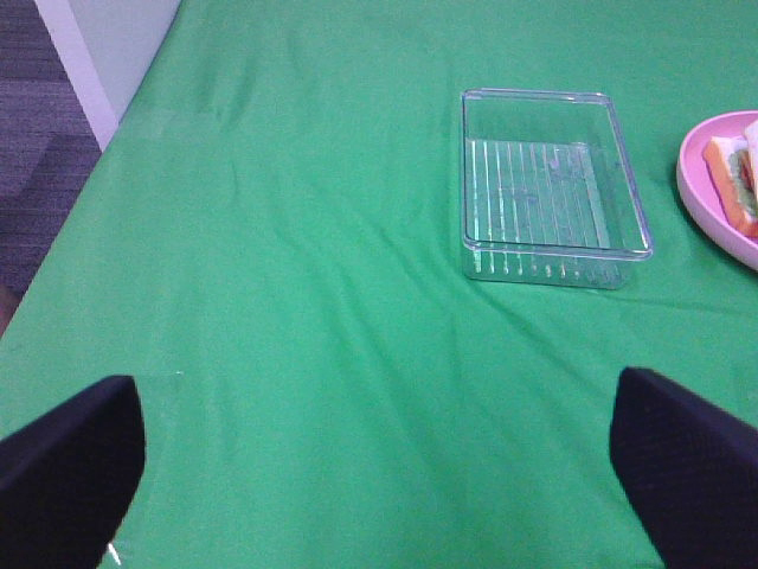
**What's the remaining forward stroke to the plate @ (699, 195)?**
About 35.6 cm along the axis.

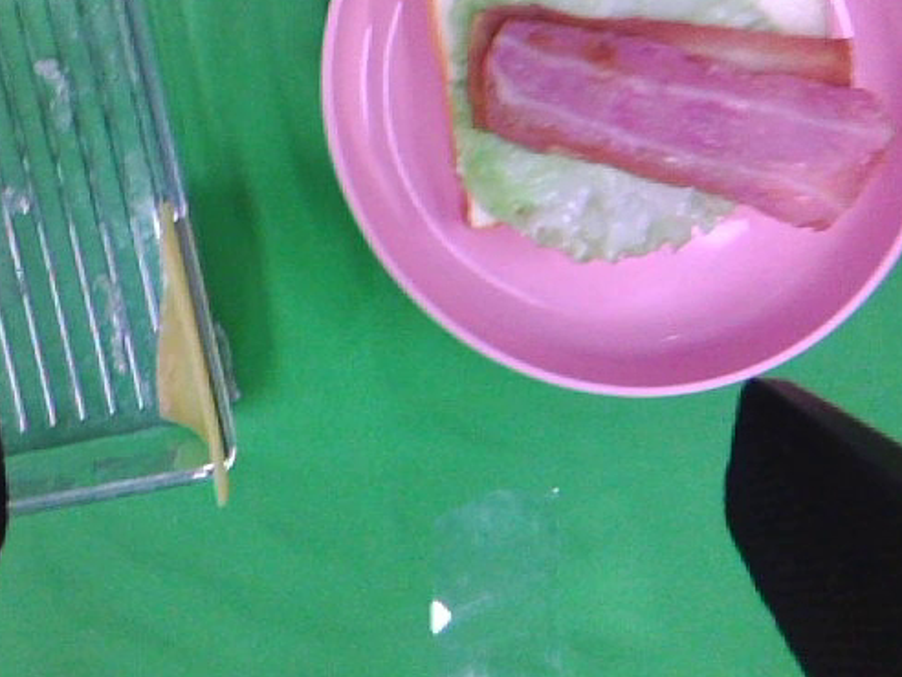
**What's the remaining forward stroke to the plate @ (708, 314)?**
About 19.1 cm along the axis.

